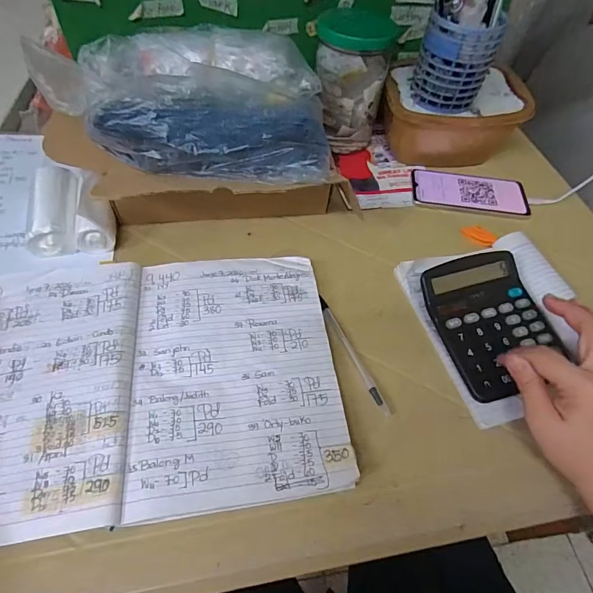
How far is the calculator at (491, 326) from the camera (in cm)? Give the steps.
Opposite edges: (440, 263), (518, 394)
Actual span ≈ 16.0 cm
Span in the image = √((518 - 440)² + (394 - 263)²) = 152 px
Focal length ≈ 400 px
Distance from the camera = focal length × actual span / span in the image = 400 × 16.0 / 152 = 42.1 cm
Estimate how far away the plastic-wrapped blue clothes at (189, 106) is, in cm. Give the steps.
Opposite edges: (86, 104), (322, 104)
Actual span ≈ 26.0 cm
Span in the image = 322 - 86 = 236 px
Distance from the camera = focal length × actual span / span in the image = 400 × 26.0 / 236 = 44.1 cm
